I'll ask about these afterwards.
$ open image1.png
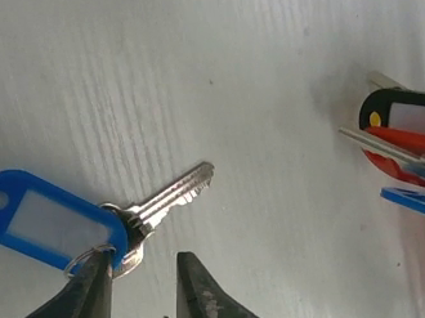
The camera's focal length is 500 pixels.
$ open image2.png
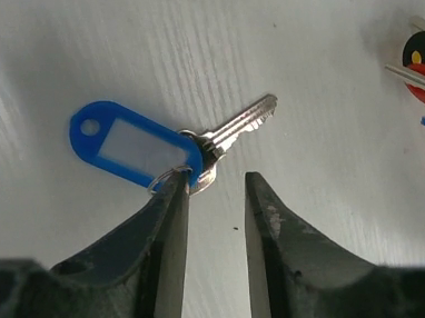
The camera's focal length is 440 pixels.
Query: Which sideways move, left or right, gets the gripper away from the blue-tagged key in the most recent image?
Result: right
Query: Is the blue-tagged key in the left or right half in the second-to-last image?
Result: left
